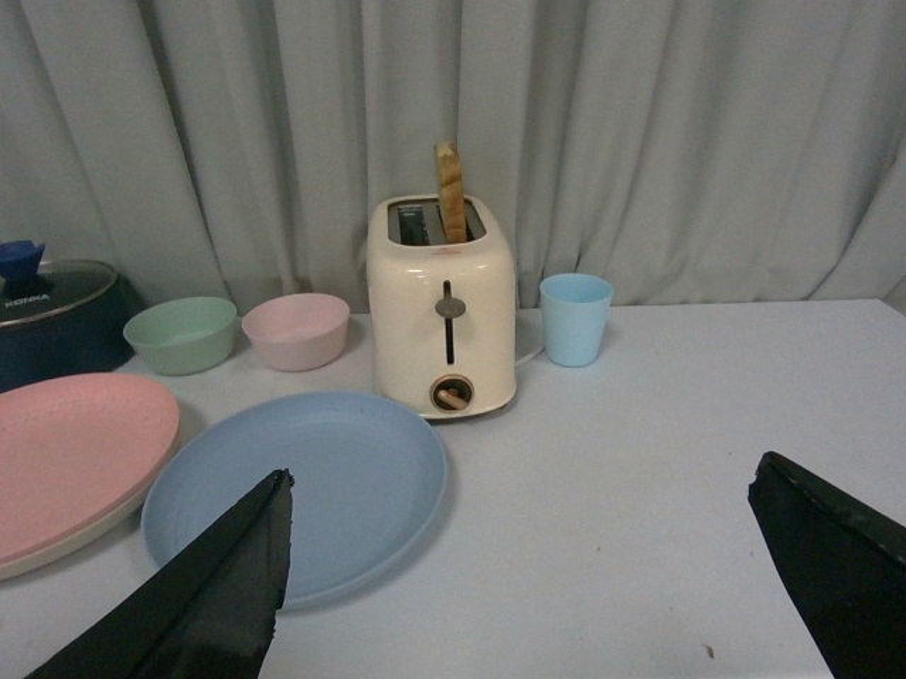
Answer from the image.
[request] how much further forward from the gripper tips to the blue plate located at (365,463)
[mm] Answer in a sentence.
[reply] Ignoring sideways offset, the blue plate located at (365,463) is ahead of the fingertips along the gripper's pointing direction by 289 millimetres.
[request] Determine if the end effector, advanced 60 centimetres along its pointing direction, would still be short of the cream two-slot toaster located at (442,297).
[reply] No
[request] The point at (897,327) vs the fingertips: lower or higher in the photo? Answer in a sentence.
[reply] The point at (897,327) is higher in the photo.
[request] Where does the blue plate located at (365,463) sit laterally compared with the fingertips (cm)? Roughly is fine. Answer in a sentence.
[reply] The arm's lateral step to align the jaws with the blue plate located at (365,463) is 8 centimetres to the left.
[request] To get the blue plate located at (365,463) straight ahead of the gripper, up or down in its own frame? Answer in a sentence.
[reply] In the tool frame, pointing straight at the blue plate located at (365,463) requires the gripper to move down.
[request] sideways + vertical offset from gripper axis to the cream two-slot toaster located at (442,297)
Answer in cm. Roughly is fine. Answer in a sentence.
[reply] The in-plane displacement from the gripper axis to the cream two-slot toaster located at (442,297) amounts to 2 centimetres to the left and 13 centimetres down.
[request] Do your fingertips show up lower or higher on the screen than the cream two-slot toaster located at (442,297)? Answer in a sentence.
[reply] In the photo, the fingertips appear lower than the cream two-slot toaster located at (442,297).
